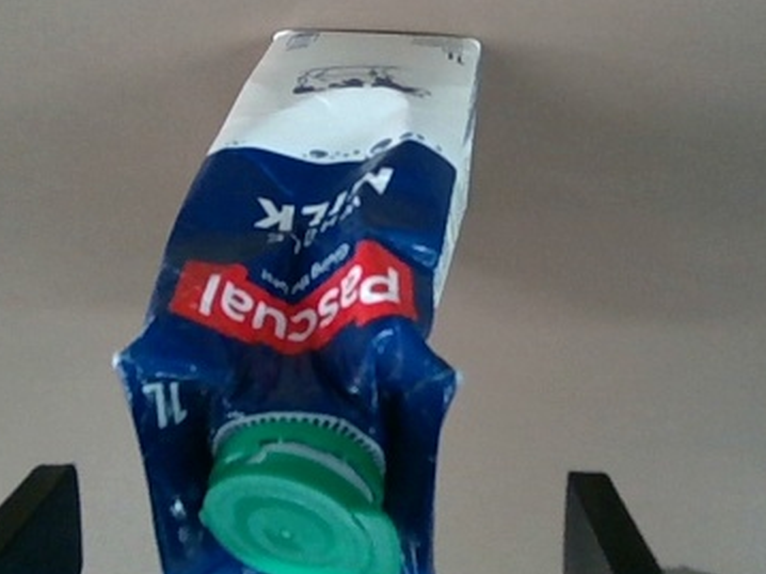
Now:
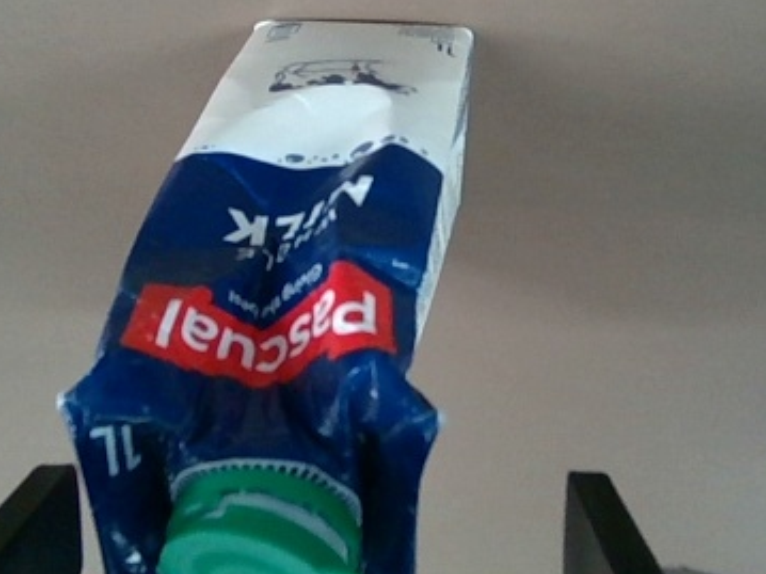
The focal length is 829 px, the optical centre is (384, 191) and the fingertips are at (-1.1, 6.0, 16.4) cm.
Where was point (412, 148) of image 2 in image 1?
[428, 144]
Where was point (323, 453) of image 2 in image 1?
[352, 408]
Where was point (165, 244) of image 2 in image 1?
[201, 228]
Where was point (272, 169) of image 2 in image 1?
[297, 163]
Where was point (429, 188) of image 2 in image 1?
[444, 181]
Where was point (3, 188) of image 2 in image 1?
[29, 189]
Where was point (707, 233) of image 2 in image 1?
[704, 237]
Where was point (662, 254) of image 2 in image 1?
[660, 257]
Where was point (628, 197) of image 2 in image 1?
[628, 201]
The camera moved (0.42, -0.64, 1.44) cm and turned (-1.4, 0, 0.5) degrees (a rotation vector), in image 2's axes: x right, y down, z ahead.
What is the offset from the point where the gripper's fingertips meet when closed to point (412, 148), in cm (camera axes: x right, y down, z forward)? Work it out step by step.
In image 1: (428, 144)
Lens distortion: small
Without the rotation = (428, 144) rotated by (1.4, 0, -0.5) degrees = (428, 123)
Disparity in y = 123 - 148 = -25 px
Pixels from centre = 123 - 191 = -68 px
Depth = (focal length · move down - pixels from centre · move ahead) / disparity = (829 · (-0.64) - (-68) · 1.44) / (-25) = (-530.56 - (-97.92)) / (-25) = -432.64 / (-25) = 17.3 cm
Right of the camera = (x - centre x) · depth / focal length = (412 - 384) · 17.3 / 829 = 0.6 cm
Down from the camera = (y - centre y) · depth / focal length = (148 - 191) · 17.3 / 829 = -0.9 cm
From the fingertips = (right, down, depth) - fingertips = (0.6, -0.9, 17.3) - (-1.1, 6.0, 16.4) = (1.7, -6.9, 0.9) cm
Would closing now pinch that exact spot? no
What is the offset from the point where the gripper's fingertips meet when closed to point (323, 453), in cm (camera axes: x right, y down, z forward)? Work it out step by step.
In image 1: (352, 408)
Lens distortion: small
Without the rotation = (352, 408) rotated by (1.4, 0, -0.5) degrees = (354, 387)
Disparity in y = 387 - 453 = -66 px
Pixels from centre = 387 - 191 = 196 px
Depth = (focal length · move down - pixels from centre · move ahead) / disparity = (829 · (-0.64) - 196 · 1.44) / (-66) = (-530.56 - 282.24) / (-66) = -812.8 / (-66) = 12.3 cm
Right of the camera = (x - centre x) · depth / focal length = (323 - 384) · 12.3 / 829 = -0.9 cm
Down from the camera = (y - centre y) · depth / focal length = (453 - 191) · 12.3 / 829 = 3.9 cm
From the fingertips = (right, down, depth) - fingertips = (-0.9, 3.9, 12.3) - (-1.1, 6.0, 16.4) = (0.2, -2.1, -4.1) cm
Would closing now pinch that exact spot? no
